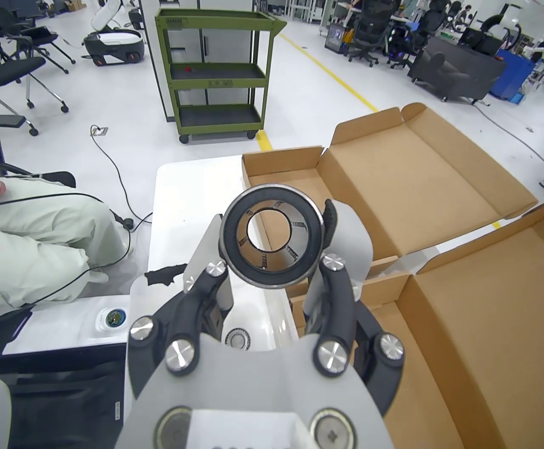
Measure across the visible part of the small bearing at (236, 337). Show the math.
Real size ≈ 3.6 cm
Edges: (227, 335), (250, 341)
Size in pixels = sqrt((250 - 227)^2 + (341 - 335)^2) = 24 px
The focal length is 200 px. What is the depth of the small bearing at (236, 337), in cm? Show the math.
Distance = focal length * real size / size in pixels = 200 * 3.6 / 24 = 30.0 cm
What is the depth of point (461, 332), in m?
0.248
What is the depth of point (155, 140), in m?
1.511
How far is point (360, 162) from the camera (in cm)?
45.3
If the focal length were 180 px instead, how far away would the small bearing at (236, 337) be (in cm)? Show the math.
Distance = focal length * real size / size in pixels = 180 * 3.6 / 24 = 27.0 cm
